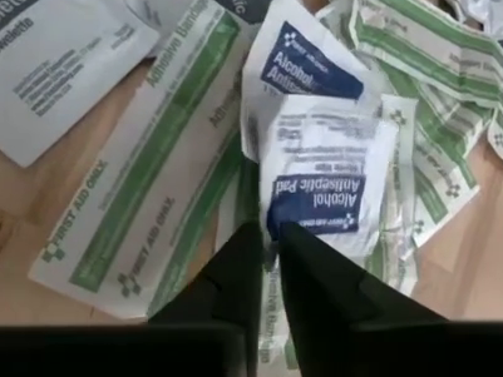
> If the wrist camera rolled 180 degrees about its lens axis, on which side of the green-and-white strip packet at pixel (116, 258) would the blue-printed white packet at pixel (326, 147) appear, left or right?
left
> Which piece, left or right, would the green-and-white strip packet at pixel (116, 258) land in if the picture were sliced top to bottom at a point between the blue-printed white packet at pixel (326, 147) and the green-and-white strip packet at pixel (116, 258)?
left
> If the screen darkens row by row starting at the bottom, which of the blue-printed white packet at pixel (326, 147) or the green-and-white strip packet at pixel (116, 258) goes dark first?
the green-and-white strip packet
